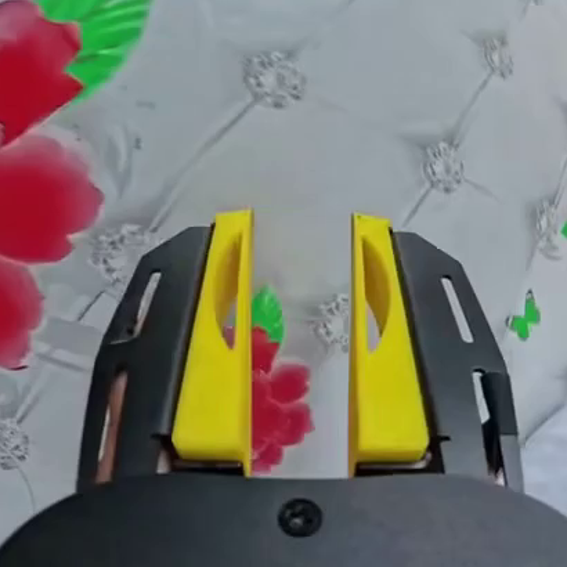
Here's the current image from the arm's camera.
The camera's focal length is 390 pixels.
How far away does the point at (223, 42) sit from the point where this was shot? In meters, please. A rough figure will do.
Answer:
0.16 meters.
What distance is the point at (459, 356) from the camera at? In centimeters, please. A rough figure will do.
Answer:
8 centimeters.
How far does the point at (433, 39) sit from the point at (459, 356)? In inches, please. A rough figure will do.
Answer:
8 inches.
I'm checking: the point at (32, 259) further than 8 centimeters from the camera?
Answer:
Yes.
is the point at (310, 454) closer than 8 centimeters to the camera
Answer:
No.
